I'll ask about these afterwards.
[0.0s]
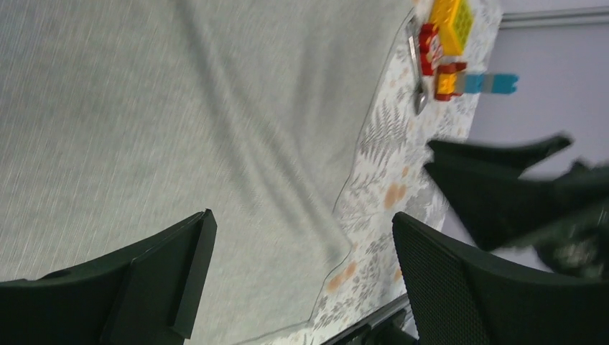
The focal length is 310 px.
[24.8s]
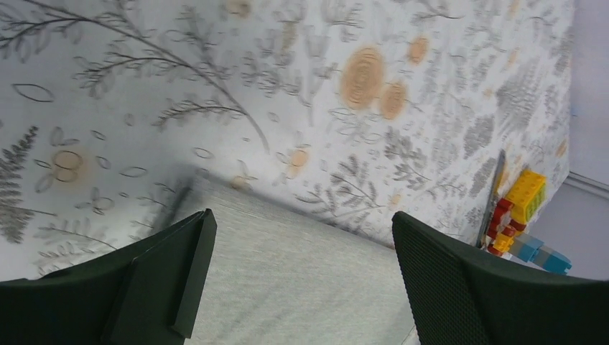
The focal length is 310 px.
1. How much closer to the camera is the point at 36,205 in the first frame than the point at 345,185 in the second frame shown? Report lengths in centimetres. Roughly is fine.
7
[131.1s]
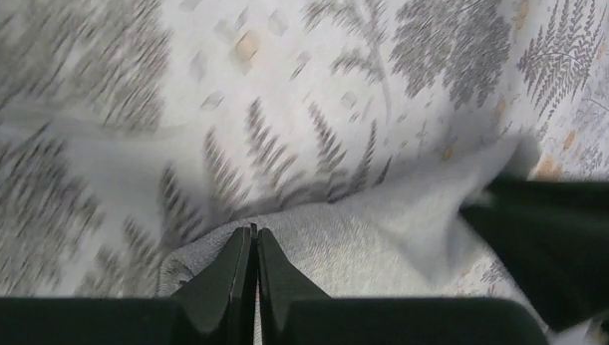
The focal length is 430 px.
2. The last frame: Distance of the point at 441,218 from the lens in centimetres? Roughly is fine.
25
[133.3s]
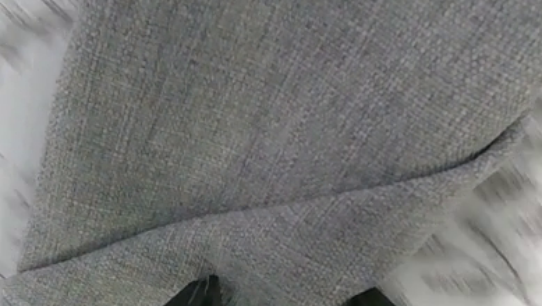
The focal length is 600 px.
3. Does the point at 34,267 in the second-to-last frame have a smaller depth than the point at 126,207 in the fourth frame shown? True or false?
True.
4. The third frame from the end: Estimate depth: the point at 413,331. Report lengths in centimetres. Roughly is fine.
54
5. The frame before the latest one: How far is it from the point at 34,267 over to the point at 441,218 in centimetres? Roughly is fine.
21
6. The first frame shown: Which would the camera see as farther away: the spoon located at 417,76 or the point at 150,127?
spoon located at 417,76
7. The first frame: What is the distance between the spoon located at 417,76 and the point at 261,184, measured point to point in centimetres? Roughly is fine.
33
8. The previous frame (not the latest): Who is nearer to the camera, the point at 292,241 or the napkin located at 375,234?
point at 292,241
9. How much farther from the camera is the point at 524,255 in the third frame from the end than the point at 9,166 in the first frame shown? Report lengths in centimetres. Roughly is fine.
41
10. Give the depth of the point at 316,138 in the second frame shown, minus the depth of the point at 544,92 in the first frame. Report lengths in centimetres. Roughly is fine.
-54
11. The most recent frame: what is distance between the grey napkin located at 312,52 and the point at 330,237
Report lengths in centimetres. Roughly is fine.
4
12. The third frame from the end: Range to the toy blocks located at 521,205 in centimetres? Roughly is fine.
51
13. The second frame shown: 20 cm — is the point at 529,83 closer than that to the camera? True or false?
False.
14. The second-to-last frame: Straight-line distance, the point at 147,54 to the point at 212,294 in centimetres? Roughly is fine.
7
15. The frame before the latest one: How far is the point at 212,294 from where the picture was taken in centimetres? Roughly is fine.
8
